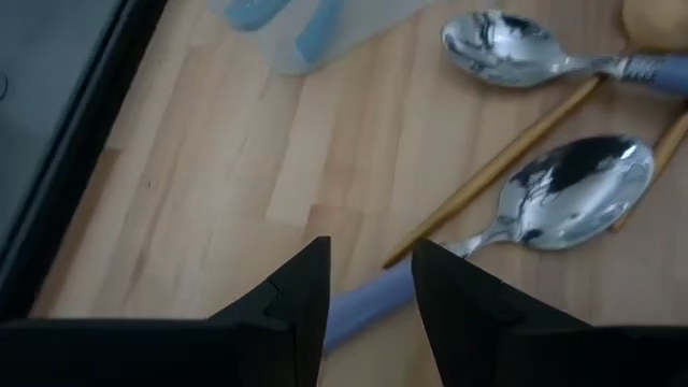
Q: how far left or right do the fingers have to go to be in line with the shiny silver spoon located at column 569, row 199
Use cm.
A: right 7.0 cm
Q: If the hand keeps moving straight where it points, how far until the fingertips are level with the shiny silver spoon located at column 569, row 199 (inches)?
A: 0.8 in
